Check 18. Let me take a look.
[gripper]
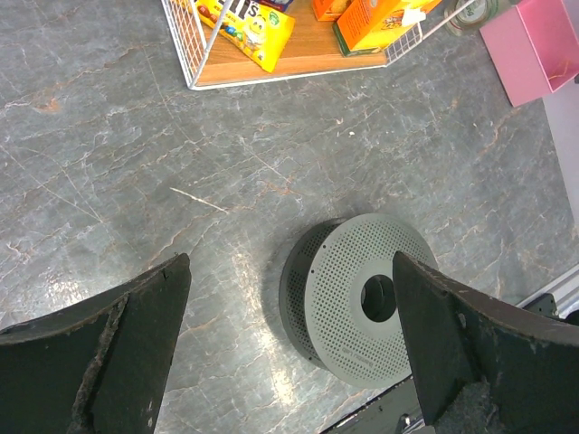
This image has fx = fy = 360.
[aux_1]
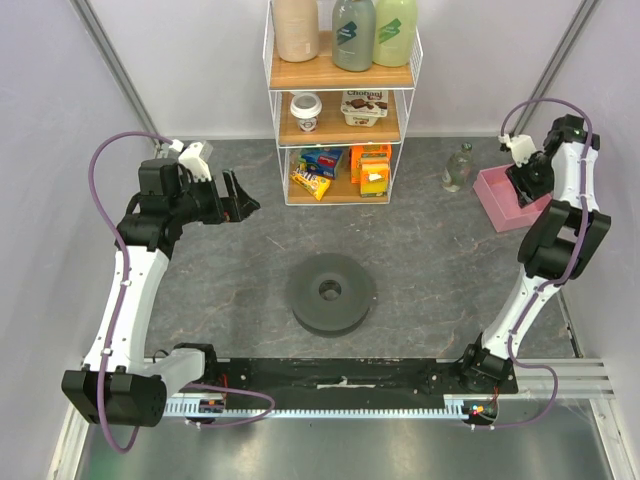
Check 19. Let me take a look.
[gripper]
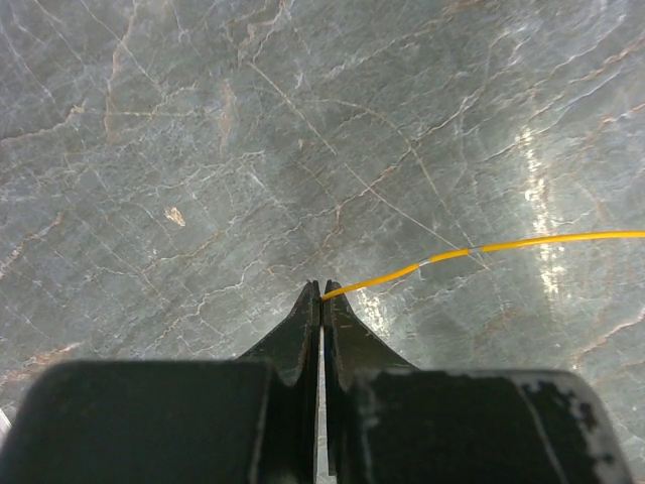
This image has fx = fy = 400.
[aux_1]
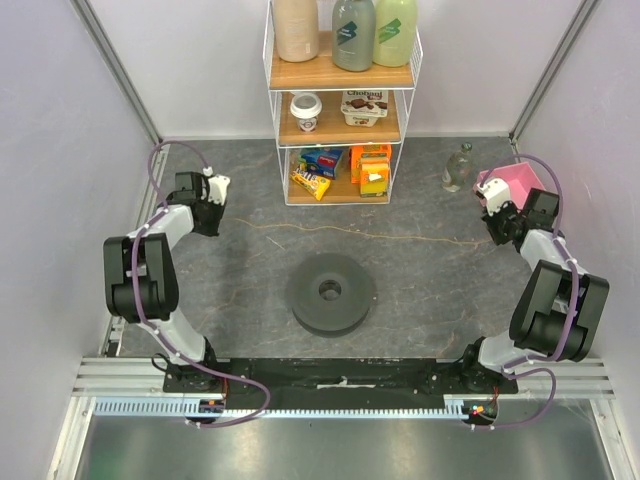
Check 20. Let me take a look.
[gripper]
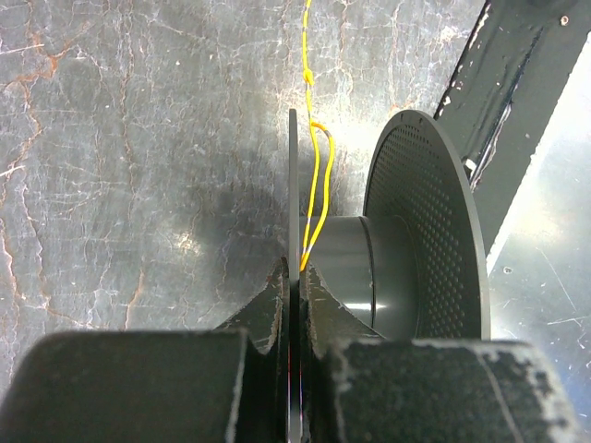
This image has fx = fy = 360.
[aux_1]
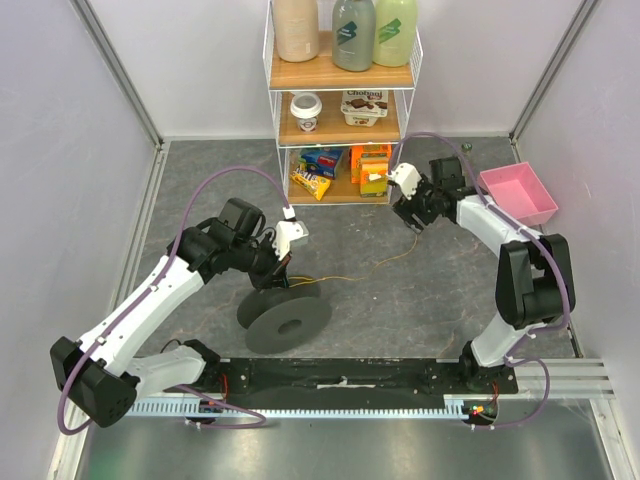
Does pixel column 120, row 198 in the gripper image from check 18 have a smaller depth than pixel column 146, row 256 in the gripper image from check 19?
No
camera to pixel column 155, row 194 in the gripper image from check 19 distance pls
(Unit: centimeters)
About 17.1 cm
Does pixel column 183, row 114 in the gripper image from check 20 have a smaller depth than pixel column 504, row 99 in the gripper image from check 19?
No
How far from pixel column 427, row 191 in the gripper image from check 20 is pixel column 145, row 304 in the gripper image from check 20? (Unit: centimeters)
About 24.9 cm
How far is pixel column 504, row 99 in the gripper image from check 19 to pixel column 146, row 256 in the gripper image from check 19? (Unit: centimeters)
About 16.5 cm
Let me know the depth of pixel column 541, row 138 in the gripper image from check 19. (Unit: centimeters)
About 14.9 cm
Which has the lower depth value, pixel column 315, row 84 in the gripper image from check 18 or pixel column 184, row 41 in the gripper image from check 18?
Pixel column 184, row 41 in the gripper image from check 18
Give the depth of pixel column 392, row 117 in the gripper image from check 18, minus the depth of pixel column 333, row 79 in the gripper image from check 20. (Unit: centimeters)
22.2 cm
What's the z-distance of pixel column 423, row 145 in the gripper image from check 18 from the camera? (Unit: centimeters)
About 55.5 cm
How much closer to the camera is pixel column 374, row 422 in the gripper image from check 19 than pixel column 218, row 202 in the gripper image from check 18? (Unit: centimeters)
37.1 cm
